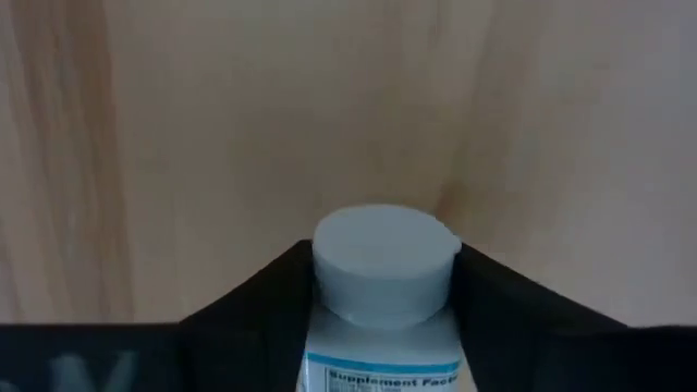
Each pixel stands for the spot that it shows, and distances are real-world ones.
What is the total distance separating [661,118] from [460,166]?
6.2cm

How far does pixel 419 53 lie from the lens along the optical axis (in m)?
0.103

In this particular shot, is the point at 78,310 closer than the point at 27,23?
No

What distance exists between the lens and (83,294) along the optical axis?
142 millimetres

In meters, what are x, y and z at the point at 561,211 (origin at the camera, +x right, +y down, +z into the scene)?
(0.072, 0.004, 0.120)

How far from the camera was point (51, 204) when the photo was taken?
127 mm

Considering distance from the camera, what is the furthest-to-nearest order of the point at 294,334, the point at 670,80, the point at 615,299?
the point at 615,299, the point at 670,80, the point at 294,334

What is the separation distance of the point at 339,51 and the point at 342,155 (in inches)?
1.24

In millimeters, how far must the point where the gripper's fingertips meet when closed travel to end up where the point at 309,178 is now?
37

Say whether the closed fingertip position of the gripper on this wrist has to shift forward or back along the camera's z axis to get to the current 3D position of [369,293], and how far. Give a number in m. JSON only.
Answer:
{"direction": "back", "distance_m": 0.025}

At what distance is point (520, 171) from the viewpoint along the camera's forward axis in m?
0.115

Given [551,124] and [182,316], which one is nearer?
[551,124]

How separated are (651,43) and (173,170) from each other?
0.152 m

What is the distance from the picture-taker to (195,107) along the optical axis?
0.112 m

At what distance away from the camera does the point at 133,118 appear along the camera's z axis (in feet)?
0.375

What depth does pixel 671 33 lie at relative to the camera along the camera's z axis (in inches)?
3.86

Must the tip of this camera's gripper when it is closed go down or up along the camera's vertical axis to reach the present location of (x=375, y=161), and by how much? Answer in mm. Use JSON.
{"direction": "up", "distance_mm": 31}

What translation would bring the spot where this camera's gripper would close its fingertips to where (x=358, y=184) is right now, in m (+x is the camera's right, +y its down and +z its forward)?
(-0.007, -0.024, 0.010)

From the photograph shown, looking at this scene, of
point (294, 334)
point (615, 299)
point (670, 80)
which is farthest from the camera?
point (615, 299)

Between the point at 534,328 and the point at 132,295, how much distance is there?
0.145 m

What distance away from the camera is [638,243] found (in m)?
0.123

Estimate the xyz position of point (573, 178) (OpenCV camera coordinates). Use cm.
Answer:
(7.3, -0.7, 11.5)

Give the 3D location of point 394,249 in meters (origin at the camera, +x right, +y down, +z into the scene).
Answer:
(0.011, 0.013, 0.090)

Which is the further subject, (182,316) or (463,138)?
(182,316)

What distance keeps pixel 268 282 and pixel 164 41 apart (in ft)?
0.266

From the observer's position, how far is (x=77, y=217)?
129 millimetres

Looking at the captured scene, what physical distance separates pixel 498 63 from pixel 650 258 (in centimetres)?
9.1
